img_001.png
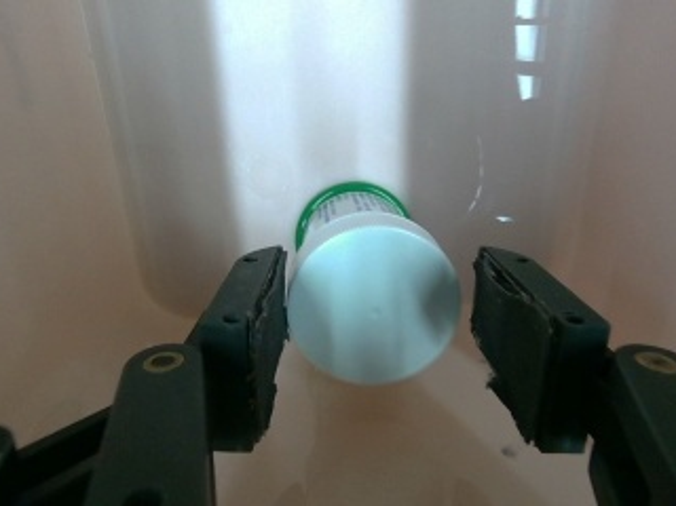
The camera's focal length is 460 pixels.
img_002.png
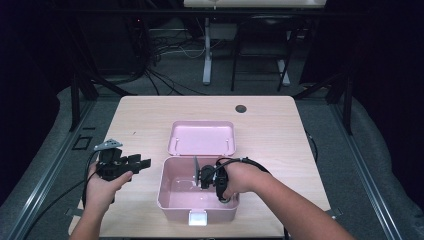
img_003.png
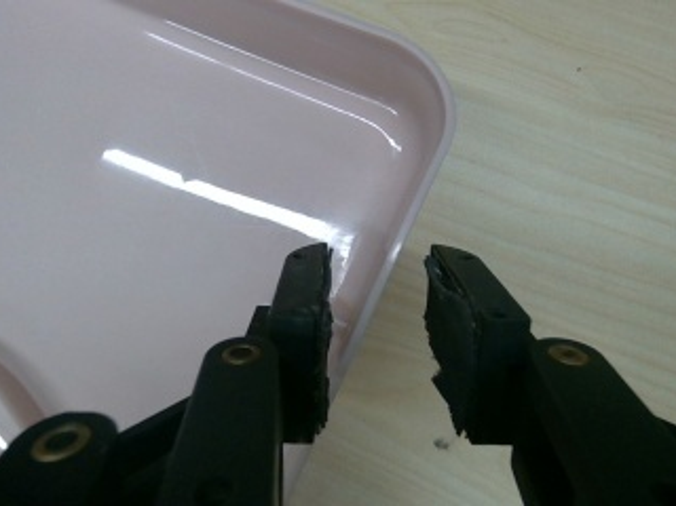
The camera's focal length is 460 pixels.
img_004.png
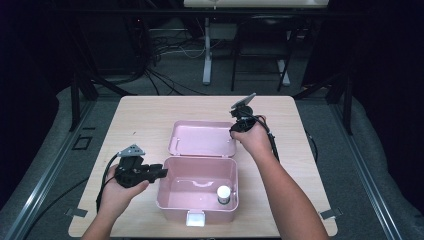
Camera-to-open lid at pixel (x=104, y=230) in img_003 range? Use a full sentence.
The open lid at pixel (x=104, y=230) in img_003 sits about 22.8 cm away.
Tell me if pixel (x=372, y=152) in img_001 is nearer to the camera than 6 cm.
no
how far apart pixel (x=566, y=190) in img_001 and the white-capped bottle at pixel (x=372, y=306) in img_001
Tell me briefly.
I get 10.5 cm.
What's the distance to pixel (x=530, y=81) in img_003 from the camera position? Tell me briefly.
Looks like 22.1 cm.
